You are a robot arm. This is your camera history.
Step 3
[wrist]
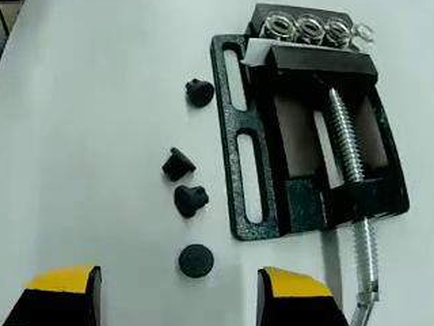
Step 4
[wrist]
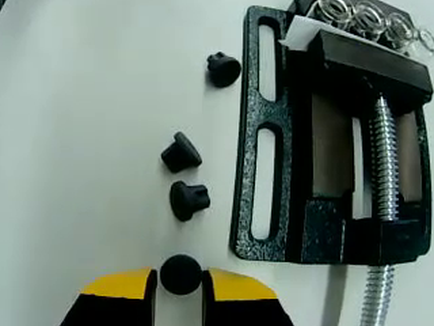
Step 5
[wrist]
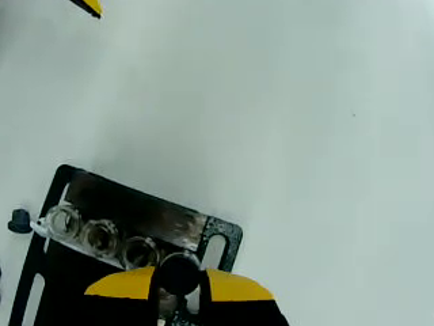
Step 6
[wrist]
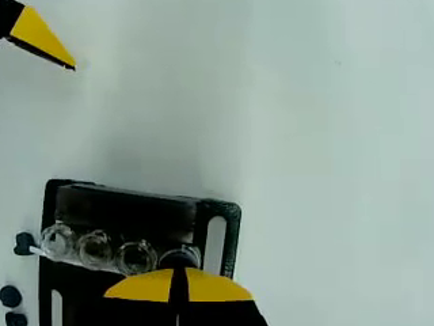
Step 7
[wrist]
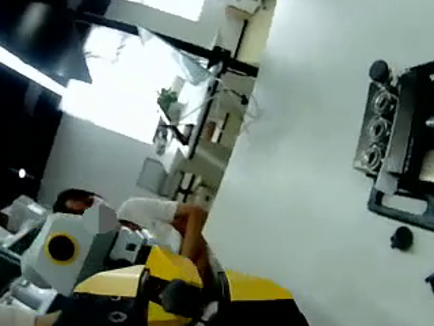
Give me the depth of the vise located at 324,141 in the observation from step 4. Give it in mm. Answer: ~131 mm
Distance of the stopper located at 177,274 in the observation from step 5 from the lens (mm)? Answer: ~119 mm
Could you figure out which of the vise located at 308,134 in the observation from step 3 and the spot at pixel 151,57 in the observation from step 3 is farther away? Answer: The spot at pixel 151,57 in the observation from step 3
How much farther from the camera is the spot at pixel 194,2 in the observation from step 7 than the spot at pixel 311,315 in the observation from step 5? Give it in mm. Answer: 4244 mm
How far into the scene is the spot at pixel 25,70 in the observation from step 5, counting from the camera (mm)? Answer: ~200 mm
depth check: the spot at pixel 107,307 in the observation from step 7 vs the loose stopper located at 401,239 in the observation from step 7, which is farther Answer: The loose stopper located at 401,239 in the observation from step 7
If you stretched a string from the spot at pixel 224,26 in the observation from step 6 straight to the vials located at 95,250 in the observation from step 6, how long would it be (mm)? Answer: ~182 mm
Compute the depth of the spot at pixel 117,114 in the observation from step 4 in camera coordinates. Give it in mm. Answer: ~145 mm
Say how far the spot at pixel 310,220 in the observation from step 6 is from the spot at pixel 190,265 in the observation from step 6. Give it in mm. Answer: ~105 mm
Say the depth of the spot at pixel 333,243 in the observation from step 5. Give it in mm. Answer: ~205 mm
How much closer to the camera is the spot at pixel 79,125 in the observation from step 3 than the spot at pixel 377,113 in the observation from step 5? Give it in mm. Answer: 60 mm
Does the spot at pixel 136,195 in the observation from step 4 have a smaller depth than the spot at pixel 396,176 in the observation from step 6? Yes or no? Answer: Yes
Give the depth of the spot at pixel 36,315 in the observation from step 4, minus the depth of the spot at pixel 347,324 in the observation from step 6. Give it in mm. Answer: -76 mm
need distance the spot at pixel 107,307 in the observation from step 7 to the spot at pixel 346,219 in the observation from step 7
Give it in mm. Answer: ~264 mm
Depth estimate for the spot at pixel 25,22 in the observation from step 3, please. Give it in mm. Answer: ~200 mm
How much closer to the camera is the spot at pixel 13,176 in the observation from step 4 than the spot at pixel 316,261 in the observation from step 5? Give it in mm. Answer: 72 mm
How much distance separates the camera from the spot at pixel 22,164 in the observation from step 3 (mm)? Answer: ~162 mm
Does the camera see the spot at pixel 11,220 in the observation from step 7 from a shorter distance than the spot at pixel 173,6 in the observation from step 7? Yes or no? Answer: Yes
